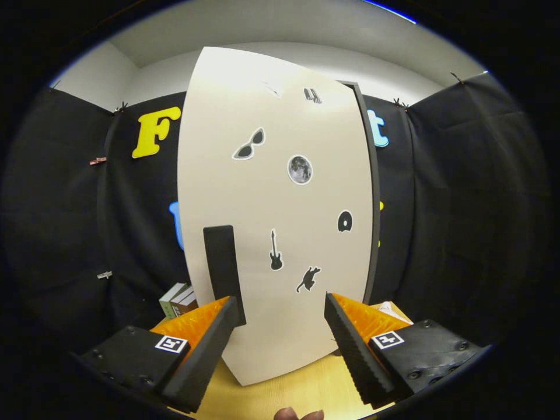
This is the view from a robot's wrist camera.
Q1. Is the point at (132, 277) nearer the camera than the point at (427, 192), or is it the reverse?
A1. point at (132, 277)

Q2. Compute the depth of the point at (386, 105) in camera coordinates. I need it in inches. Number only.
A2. 33.6

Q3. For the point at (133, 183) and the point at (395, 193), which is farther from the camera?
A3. point at (395, 193)

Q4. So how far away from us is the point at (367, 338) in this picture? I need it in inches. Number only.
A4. 2.9

